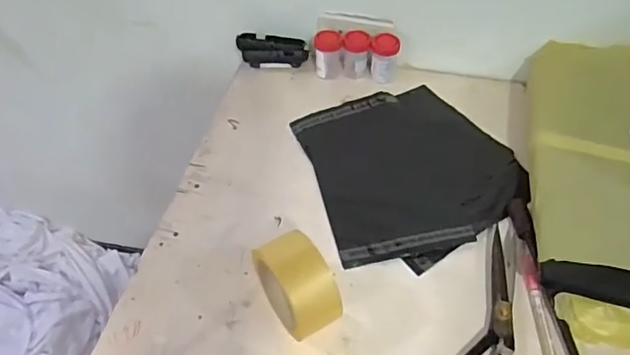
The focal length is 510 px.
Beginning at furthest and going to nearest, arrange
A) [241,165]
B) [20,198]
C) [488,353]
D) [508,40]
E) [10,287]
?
[20,198] → [10,287] → [508,40] → [241,165] → [488,353]

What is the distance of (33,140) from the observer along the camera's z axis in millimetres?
1513

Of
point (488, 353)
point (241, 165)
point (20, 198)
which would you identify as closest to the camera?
point (488, 353)

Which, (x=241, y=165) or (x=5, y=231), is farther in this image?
(x=5, y=231)

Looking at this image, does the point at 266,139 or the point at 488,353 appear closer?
the point at 488,353

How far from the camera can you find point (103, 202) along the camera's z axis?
159.3 centimetres

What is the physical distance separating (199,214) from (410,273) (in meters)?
0.27

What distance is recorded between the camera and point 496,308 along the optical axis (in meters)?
0.55

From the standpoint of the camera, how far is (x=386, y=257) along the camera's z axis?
1.988 feet

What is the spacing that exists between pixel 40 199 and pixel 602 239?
1.53m

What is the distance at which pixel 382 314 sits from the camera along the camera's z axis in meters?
0.57

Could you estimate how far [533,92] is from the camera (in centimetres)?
77.3

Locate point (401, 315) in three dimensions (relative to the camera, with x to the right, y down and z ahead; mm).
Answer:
(95, 152, 564)

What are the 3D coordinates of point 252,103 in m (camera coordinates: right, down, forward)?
(-0.097, -0.114, 0.794)

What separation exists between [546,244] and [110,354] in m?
0.48

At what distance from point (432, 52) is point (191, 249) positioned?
505 millimetres

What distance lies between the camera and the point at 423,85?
0.82 m

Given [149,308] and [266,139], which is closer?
[149,308]

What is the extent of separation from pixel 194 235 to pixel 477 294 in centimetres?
33.9

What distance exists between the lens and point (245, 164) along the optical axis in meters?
0.70

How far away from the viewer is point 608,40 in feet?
2.48

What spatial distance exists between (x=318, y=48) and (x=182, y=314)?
44.8 cm

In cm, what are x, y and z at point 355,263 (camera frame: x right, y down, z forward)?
(4.8, 10.1, 60.2)
